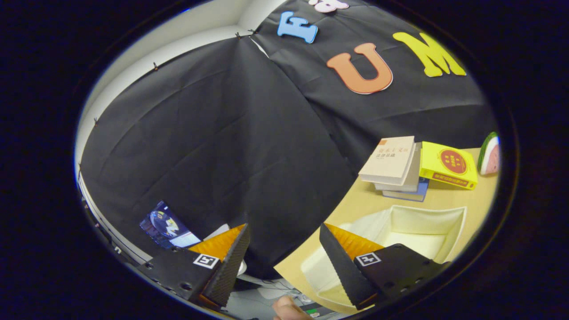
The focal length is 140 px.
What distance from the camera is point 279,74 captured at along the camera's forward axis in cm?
77.2

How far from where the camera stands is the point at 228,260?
68mm

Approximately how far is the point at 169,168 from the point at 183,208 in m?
0.25

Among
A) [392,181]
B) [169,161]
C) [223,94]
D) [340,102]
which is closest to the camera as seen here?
[392,181]

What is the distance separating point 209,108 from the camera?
0.61 meters

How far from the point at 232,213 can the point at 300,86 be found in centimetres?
99.9

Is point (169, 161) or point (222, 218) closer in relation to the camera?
point (169, 161)

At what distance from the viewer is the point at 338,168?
0.96 meters

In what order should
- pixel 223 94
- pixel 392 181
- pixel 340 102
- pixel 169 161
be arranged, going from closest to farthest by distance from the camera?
pixel 392 181 < pixel 169 161 < pixel 223 94 < pixel 340 102

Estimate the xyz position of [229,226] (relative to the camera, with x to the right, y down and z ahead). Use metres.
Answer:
(-0.327, 0.407, 0.662)

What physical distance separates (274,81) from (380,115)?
0.67 m

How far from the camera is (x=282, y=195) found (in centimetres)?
78.7

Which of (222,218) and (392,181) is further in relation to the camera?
(222,218)

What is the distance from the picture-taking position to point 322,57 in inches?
23.54

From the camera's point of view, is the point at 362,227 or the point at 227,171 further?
the point at 227,171

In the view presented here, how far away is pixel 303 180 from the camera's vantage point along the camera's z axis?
84.3 centimetres

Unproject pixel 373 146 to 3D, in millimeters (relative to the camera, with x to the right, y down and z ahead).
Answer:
(537, -113, 794)

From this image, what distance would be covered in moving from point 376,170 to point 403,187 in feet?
0.42

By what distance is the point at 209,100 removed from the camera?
608 mm

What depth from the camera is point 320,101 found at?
0.82 metres

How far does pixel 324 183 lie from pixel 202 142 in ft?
2.52

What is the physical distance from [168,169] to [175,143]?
0.504ft

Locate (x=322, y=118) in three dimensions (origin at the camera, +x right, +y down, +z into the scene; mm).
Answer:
(228, -337, 911)
